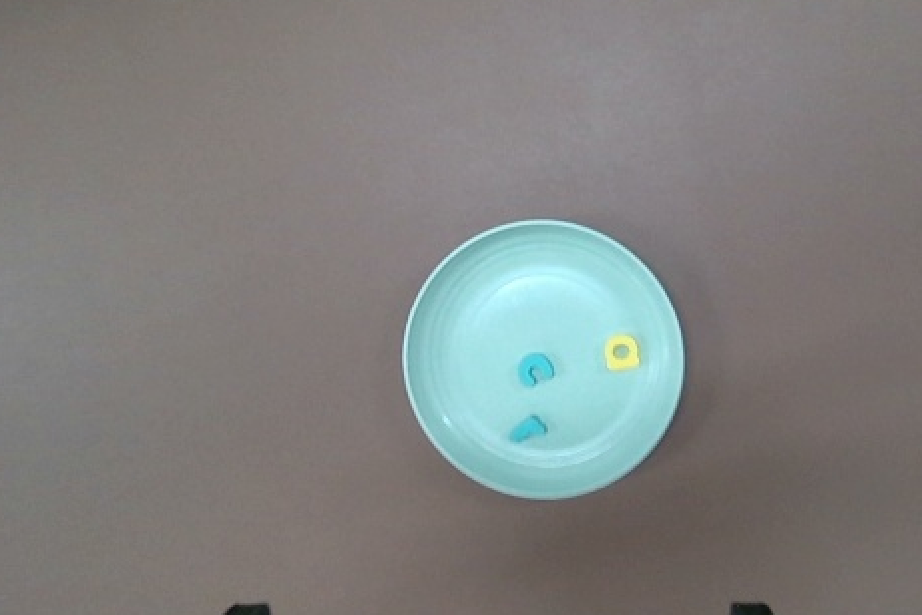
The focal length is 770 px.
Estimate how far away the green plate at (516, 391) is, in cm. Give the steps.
True size ≈ 19.7 cm
Opposite edges: (444, 260), (643, 458)
Size in pixels = √((643 − 444)² + (458 − 260)²) = 281 px
Depth = focal length × true size / size in pixels = 770 × 19.7 / 281 = 54.0 cm
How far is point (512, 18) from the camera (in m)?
0.538
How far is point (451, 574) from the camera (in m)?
0.591
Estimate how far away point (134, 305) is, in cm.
58.5
